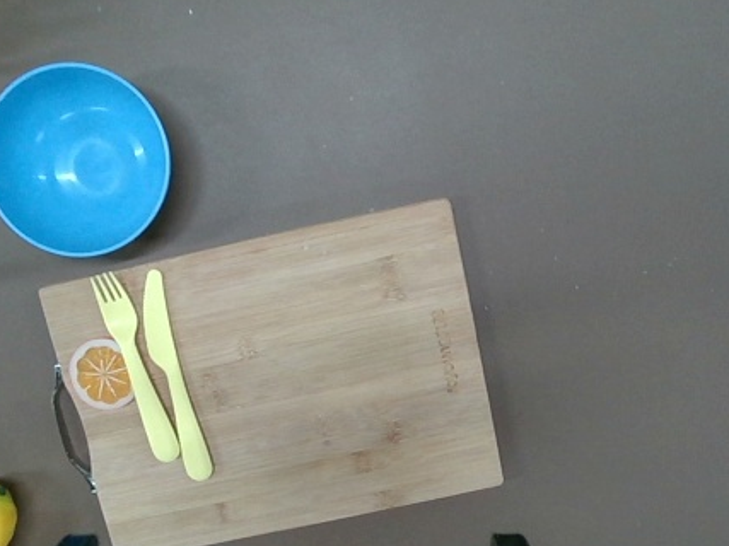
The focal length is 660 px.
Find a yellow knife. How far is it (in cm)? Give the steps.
Position in the image: (156, 316)
Endpoints: (146, 282), (200, 479)
Size in pixels = sqrt((200 - 146)^2 + (479 - 282)^2) = 204 px
True size ≈ 16.4 cm
Distance = focal length * true size / size in pixels = 660 * 16.4 / 204 = 53.1 cm
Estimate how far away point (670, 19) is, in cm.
50.3
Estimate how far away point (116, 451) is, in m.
0.532
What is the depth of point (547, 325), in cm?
53.4
